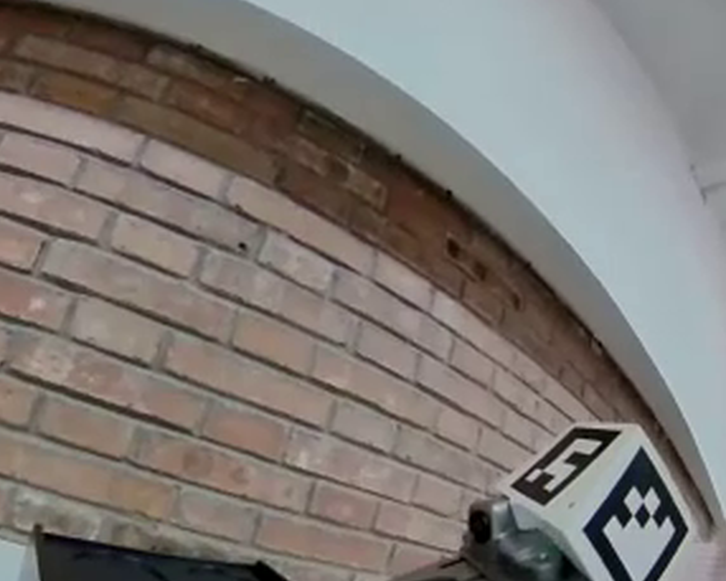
Question: Please report the distance between the lens and the spot at (328, 77). In mm, please.
Answer: 537

Question: Please report the distance between the lens and the spot at (491, 247). In mm, please.
Answer: 807

Question: Please report the distance between the lens and the spot at (72, 488). In mm, please.
Answer: 291

Question: Please report the distance between the lens and the spot at (333, 326). In mm, please.
Answer: 548

Question: Please report the distance between the lens and the spot at (524, 473). In mm, please.
Answer: 206

Question: Please report the distance between the lens and the spot at (341, 412). In mm, please.
Answer: 523

Question: camera to the spot at (460, 381) distance pls
In mm, please.
Answer: 678

